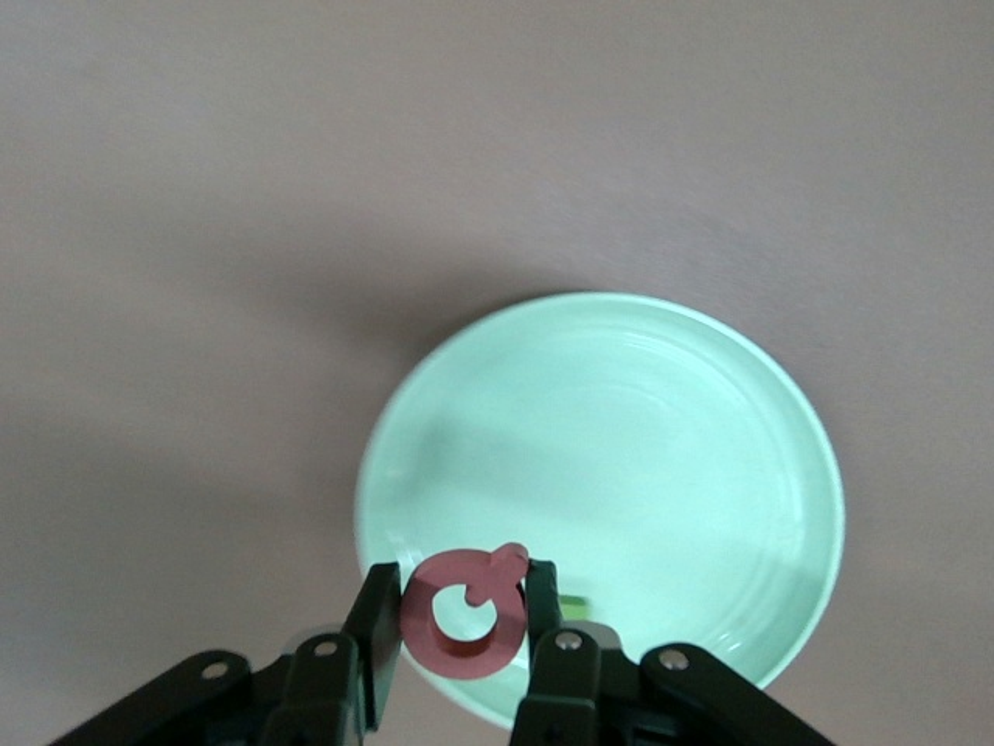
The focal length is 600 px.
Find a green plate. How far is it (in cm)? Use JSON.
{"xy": [615, 434], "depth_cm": 26.0}
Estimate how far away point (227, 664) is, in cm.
10.9
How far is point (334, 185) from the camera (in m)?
0.256
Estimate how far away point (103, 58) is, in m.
0.255
